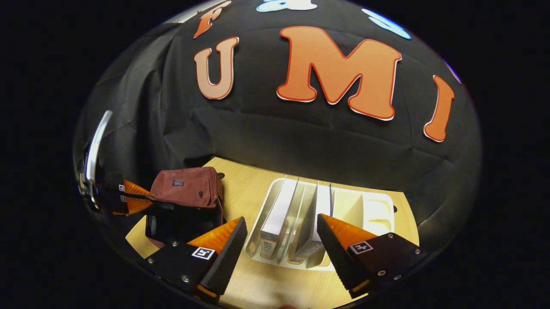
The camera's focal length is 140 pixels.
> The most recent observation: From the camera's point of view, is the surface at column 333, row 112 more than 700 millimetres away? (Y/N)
N
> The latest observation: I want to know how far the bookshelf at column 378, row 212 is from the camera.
249 millimetres
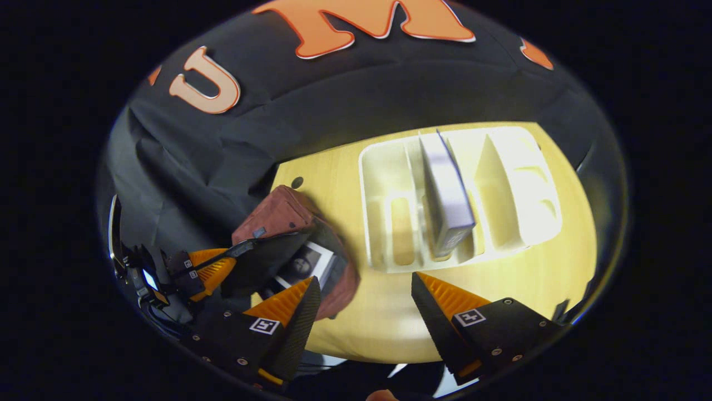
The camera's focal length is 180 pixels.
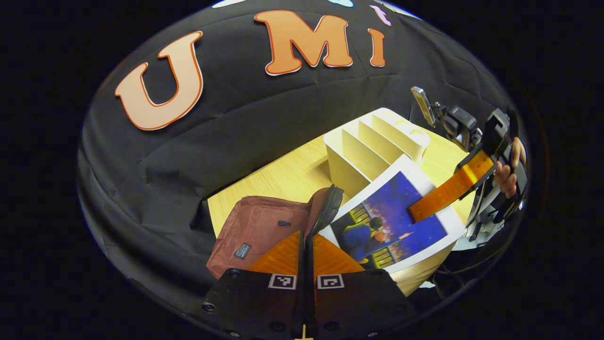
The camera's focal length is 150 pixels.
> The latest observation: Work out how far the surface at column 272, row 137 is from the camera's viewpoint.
546 millimetres
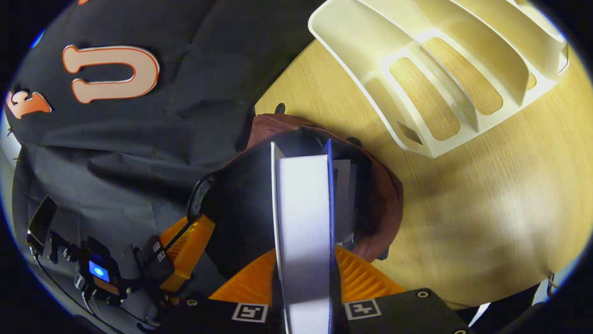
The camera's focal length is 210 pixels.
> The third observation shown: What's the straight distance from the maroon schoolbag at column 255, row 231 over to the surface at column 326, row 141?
334 millimetres
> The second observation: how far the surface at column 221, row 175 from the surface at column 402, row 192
708 millimetres
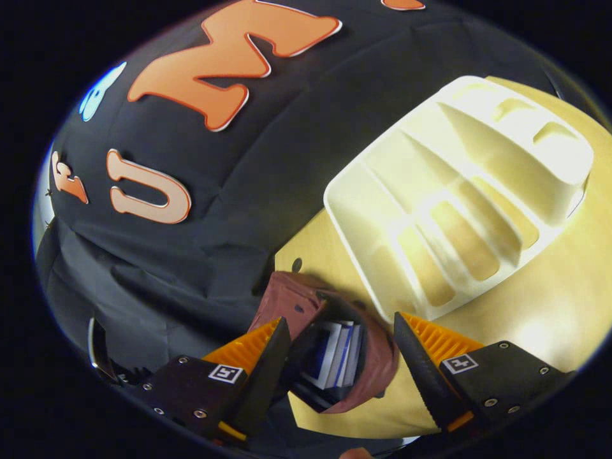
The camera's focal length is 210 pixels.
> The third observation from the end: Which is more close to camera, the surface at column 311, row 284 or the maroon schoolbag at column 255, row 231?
the surface at column 311, row 284
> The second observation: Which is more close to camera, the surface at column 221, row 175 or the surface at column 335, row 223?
the surface at column 335, row 223
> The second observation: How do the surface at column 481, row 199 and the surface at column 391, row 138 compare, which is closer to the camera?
the surface at column 481, row 199
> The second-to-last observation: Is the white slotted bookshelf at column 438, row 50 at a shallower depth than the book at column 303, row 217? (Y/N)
N
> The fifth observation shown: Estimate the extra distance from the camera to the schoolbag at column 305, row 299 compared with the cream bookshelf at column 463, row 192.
110 millimetres
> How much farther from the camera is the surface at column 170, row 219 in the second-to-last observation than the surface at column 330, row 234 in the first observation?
586 millimetres
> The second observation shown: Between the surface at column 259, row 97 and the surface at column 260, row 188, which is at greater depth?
the surface at column 260, row 188
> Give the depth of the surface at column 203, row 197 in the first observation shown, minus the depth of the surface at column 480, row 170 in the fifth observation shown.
127 millimetres
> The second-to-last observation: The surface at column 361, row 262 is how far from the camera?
112 millimetres
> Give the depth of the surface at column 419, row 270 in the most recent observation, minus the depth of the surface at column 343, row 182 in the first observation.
-259 millimetres
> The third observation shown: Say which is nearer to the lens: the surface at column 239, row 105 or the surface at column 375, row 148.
the surface at column 239, row 105
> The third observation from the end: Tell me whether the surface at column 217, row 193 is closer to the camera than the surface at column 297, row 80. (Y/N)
N
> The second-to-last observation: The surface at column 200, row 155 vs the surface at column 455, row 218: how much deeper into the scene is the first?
485 millimetres
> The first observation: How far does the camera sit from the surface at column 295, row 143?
494 millimetres
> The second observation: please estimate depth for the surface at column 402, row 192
438 millimetres
